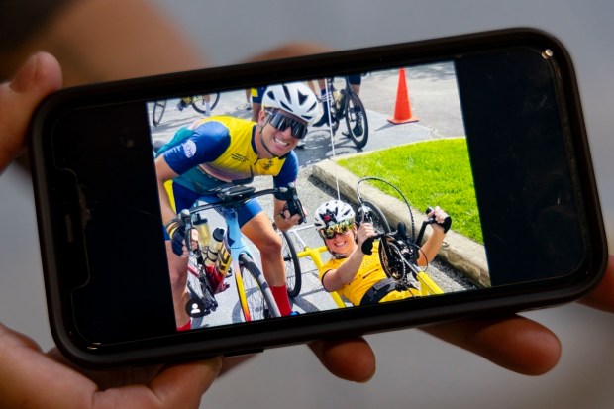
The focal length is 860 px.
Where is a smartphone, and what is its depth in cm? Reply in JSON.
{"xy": [358, 116], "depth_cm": 24.1}
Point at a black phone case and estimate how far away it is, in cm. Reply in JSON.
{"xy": [303, 325], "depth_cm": 23.7}
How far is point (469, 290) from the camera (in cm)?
23.9
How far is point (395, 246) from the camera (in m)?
0.242
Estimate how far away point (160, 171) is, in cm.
23.8
